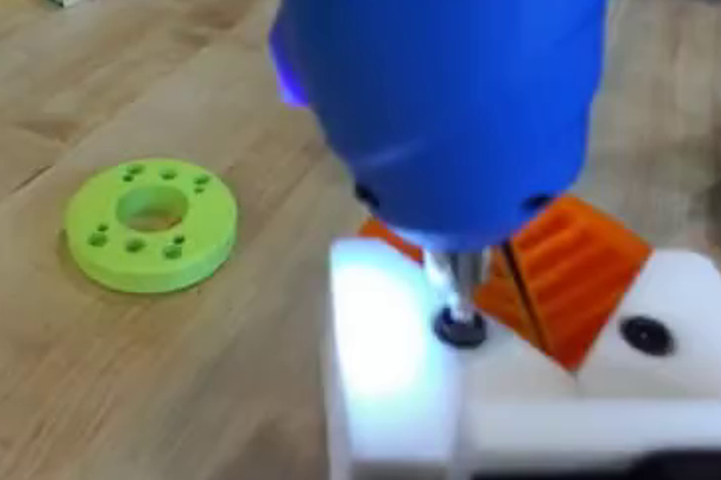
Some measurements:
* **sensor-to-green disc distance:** 0.399 m
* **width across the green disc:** 0.086 m
